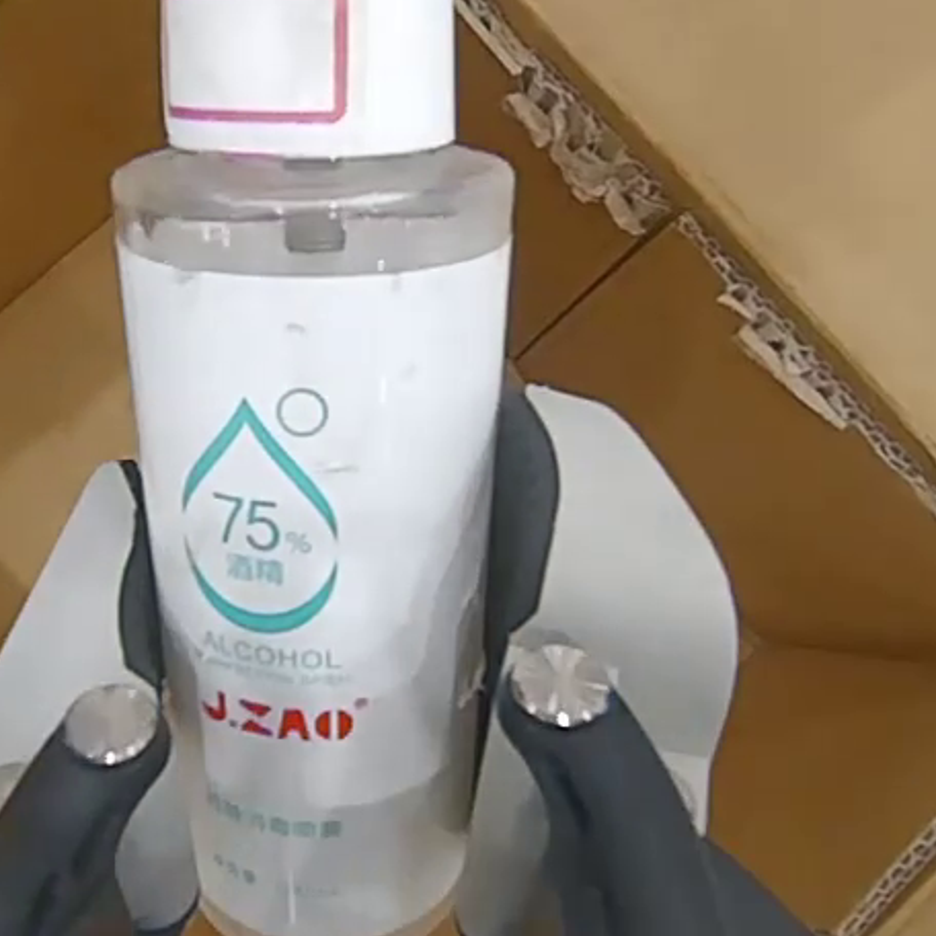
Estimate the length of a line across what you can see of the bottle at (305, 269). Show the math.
Physical size ≈ 3.7 cm
Edges: (120, 269), (508, 269)
Size in pixels = 508 − 120 = 388 px
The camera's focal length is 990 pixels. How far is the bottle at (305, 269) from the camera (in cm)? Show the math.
Depth = focal length × physical size ÷ size in pixels = 990 × 3.7 ÷ 388 = 9.4 cm
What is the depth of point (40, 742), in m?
0.090
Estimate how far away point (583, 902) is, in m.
0.074
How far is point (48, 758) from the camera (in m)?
0.085
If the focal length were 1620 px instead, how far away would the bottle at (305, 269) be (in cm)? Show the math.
Depth = focal length × physical size ÷ size in pixels = 1620 × 3.7 ÷ 388 = 15.4 cm
